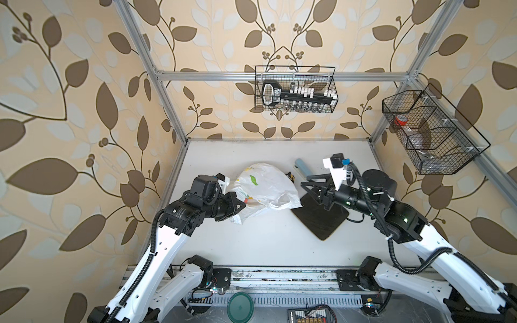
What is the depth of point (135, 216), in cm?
83.2
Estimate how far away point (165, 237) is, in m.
0.445
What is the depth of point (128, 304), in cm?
38.6
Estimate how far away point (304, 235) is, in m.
0.868
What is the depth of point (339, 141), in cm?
125.3
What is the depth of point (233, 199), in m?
0.615
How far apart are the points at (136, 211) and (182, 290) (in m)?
0.452
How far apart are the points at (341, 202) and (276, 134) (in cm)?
77.4
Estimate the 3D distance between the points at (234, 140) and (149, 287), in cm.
92.2
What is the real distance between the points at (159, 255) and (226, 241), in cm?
89.0
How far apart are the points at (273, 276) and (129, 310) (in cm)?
51.2
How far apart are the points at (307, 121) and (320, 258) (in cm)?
72.0
